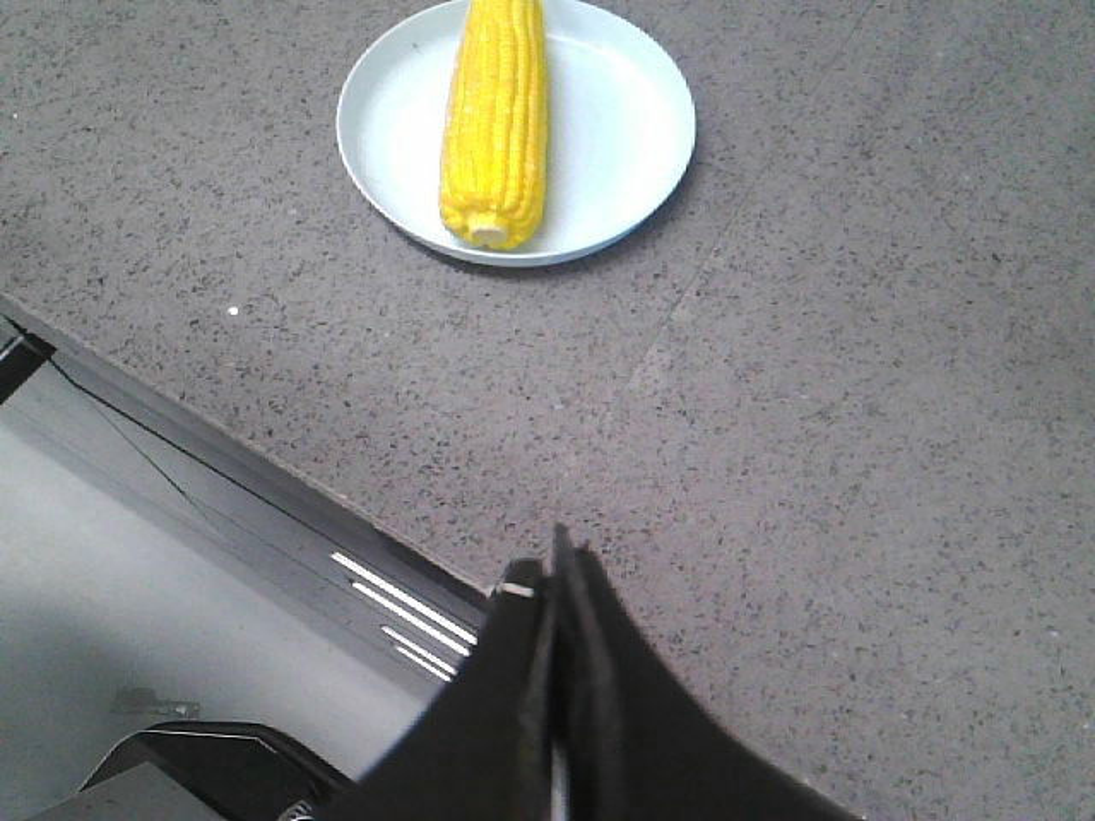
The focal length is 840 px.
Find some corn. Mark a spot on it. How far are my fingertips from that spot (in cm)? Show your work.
Where the fingertips would meet: at (563, 621), depth ~ 11.7 cm
Corn: at (493, 117), depth ~ 39.5 cm
Forward = object depth - fingertip depth = 39.5 - 11.7 = 27.8 cm
Right of the fingertips ~ -2.6 cm
Down from the fingertips ~ -16.0 cm
Straight-line distance = sqrt(forward**2 + right**2 + down**2) = sqrt(27.8**2 + (-2.6)**2 + (-16.0)**2) = 32.2 cm
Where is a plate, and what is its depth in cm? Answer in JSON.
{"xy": [625, 120], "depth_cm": 45.8}
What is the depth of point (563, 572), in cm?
10.8
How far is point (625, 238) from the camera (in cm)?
42.5
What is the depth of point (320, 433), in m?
0.37
